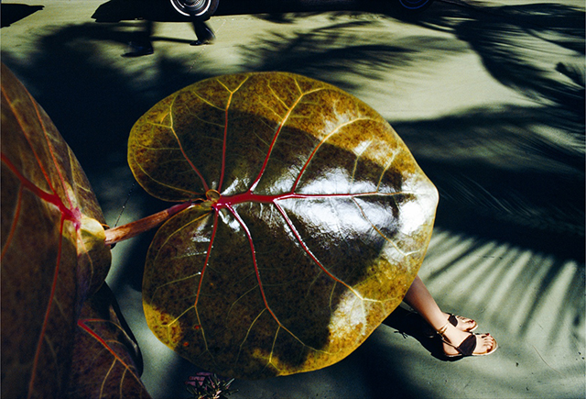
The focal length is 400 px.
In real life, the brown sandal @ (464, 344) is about 0.23 m long.
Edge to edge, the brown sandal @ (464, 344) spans 0.10 m.
